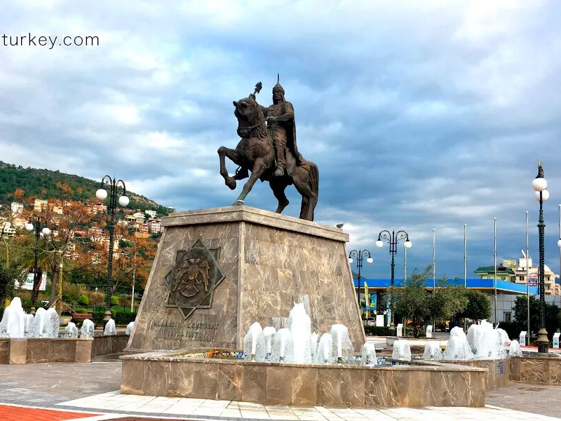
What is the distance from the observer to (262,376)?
355 inches

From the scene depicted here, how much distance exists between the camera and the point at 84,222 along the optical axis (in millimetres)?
42005

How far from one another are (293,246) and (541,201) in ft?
26.9

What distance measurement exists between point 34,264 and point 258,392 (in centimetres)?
3192

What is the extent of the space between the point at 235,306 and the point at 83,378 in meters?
3.56

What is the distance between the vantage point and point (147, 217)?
75.6m

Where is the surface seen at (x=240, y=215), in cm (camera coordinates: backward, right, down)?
(-1416, -95, 12)

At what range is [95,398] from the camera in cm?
887

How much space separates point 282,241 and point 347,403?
21.9 feet

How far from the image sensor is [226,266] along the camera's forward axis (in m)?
13.9

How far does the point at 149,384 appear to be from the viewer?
937 cm

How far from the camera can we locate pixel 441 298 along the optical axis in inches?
1413

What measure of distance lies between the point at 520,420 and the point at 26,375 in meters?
8.77

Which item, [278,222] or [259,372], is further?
[278,222]

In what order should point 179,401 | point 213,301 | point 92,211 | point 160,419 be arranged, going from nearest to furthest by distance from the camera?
point 160,419, point 179,401, point 213,301, point 92,211

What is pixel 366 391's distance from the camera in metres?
9.14

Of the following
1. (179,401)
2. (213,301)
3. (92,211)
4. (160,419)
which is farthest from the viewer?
(92,211)

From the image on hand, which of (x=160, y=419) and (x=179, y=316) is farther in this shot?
(x=179, y=316)

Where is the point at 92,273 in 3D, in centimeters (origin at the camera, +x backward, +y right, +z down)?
(-4626, -1460, 489)

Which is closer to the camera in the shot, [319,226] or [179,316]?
[179,316]

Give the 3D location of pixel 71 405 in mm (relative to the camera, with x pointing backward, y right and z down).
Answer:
(-8168, -2870, 2678)

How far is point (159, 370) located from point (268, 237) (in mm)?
6040

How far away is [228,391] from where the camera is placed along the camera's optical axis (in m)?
9.10
